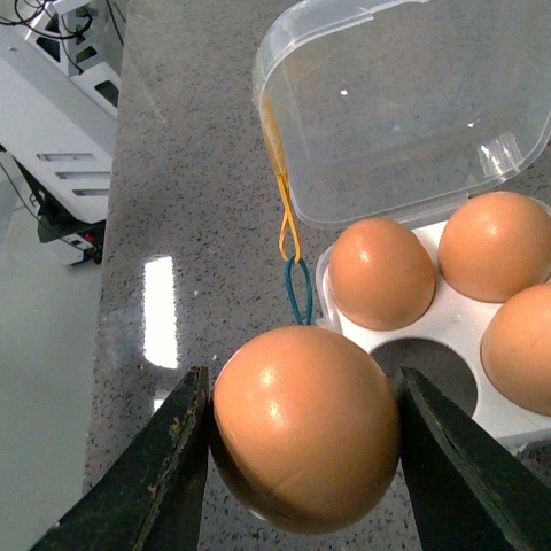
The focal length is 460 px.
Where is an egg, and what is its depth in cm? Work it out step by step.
Pixel: (307, 439)
Edge pixels: (215, 429), (398, 429)
Size in pixels = 398 - 215 = 183 px
True size: about 3.5 cm
Distance from the camera = focal length * true size / size in pixels = 460 * 3.5 / 183 = 8.8 cm
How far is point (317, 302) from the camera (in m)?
0.213
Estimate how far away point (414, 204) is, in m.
0.205
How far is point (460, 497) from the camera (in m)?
0.069
